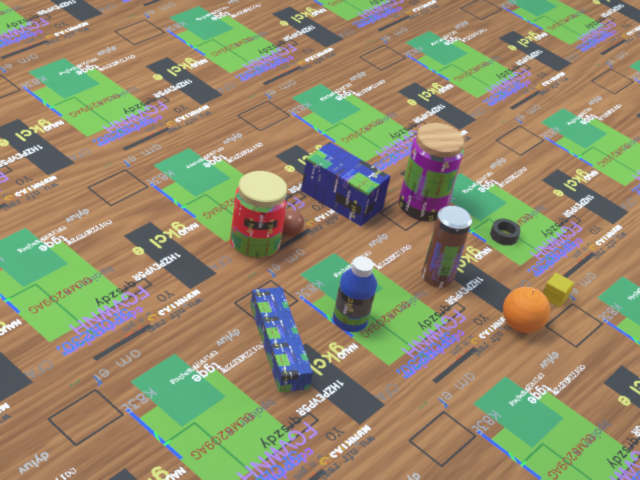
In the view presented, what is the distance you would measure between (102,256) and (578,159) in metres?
0.927

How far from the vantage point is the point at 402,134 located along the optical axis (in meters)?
2.130

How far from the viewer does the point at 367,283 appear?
1.669 metres

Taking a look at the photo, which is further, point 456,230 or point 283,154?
point 283,154

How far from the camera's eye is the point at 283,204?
5.780 ft

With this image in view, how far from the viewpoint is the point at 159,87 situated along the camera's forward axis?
2128mm

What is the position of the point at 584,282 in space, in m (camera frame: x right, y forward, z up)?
(0.437, 1.888, -0.070)

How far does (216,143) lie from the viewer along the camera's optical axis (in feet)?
6.641

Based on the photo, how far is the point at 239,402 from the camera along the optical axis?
1.586 m

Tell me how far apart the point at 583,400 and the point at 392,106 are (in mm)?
751

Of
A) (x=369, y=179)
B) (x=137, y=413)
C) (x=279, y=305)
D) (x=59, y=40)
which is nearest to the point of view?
(x=137, y=413)

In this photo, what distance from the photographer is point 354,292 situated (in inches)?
65.70

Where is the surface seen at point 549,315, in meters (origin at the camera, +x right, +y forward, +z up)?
(0.353, 1.756, -0.116)

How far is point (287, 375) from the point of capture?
5.214 feet

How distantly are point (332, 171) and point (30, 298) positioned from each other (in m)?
0.533

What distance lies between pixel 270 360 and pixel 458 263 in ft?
1.175

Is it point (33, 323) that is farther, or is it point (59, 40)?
point (59, 40)
